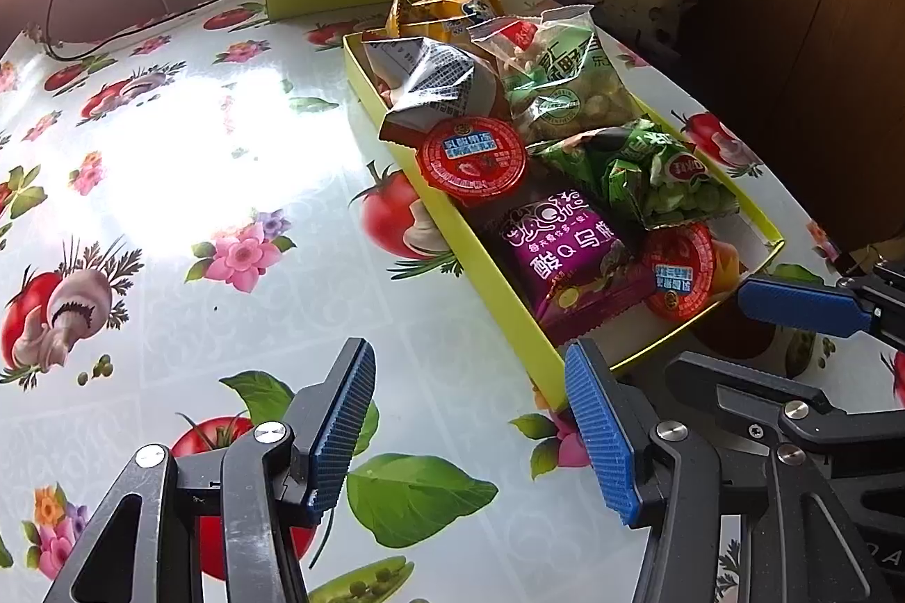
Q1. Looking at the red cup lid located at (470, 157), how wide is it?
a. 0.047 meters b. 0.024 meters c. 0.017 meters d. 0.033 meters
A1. a

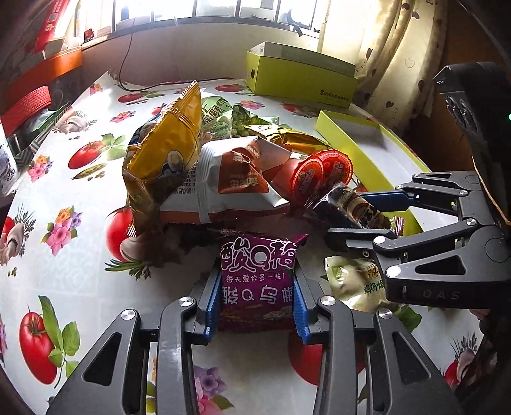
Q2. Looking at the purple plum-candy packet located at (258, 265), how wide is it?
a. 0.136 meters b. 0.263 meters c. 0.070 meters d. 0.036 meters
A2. d

